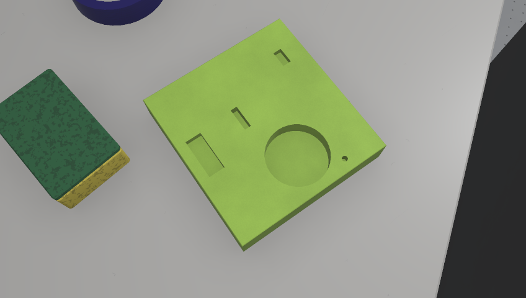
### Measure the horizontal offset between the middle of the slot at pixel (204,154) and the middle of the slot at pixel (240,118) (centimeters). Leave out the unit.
4.2

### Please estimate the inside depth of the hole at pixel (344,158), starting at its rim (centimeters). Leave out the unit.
0.7

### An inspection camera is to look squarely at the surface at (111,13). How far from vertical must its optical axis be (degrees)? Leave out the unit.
90

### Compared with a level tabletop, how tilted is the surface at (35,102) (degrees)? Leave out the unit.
0

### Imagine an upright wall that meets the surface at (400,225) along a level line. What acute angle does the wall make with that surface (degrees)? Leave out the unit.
90

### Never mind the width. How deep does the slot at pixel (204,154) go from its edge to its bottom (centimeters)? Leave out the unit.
0.6

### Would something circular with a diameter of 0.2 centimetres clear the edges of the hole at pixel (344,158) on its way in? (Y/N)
Y

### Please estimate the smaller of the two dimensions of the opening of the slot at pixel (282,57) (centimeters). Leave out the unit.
0.8

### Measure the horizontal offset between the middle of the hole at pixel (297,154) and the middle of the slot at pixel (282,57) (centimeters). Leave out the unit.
8.8

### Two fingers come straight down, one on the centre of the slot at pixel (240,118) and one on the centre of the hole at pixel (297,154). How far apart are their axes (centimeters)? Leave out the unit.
5.5

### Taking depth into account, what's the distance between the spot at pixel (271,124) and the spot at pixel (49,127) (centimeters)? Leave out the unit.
17.4

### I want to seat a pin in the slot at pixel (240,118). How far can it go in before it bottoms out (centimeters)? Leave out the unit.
0.8

